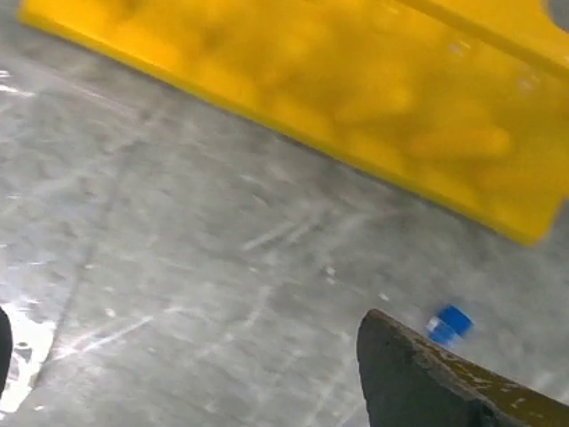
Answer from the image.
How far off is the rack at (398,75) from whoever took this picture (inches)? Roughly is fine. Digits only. 10
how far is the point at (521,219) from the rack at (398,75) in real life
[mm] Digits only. 77
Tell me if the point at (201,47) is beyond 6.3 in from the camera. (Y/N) Y
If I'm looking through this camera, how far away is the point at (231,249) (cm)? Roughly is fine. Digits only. 26
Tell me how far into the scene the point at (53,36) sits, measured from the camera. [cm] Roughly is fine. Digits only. 24
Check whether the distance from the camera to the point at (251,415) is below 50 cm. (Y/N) Y
